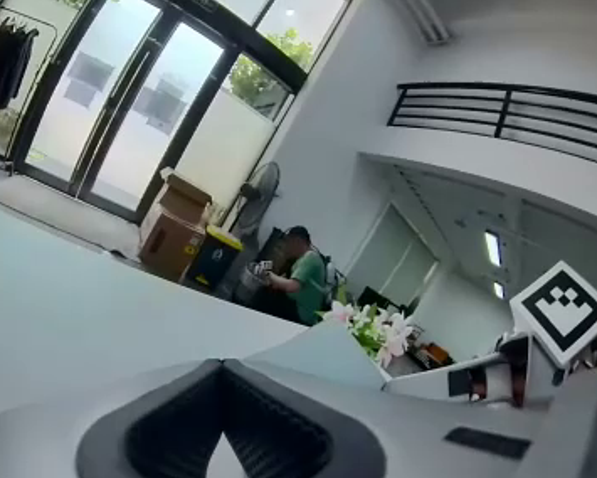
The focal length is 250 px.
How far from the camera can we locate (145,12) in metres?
1.83

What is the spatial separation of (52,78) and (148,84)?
1.04m

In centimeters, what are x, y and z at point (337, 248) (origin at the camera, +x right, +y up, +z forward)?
(61.4, -14.5, 416.0)

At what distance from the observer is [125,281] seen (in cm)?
33.7

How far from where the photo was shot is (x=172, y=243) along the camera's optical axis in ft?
6.87

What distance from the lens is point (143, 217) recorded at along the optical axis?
259.9cm

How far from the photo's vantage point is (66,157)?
1.88 m

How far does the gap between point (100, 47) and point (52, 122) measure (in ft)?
3.10

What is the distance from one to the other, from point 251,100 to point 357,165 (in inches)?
69.66

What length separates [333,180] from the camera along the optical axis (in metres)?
3.61

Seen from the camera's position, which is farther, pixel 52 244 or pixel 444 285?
pixel 444 285

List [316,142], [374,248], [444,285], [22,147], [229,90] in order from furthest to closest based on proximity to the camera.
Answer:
1. [444,285]
2. [374,248]
3. [316,142]
4. [229,90]
5. [22,147]

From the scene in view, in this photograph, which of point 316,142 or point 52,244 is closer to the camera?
point 52,244

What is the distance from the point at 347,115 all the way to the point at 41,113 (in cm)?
371.5

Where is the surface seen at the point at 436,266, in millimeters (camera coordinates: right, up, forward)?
(3527, -686, 6509)

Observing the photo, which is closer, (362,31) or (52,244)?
(52,244)

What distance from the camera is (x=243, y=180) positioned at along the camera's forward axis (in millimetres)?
3176

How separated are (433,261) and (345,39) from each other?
5.24 meters

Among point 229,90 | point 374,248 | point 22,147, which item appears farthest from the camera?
point 374,248

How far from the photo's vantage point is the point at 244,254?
309.3 cm

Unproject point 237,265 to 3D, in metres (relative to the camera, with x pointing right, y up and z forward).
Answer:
(-0.720, -0.320, 3.013)

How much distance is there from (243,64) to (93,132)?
75.97 inches

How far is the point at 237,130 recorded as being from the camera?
292.4cm
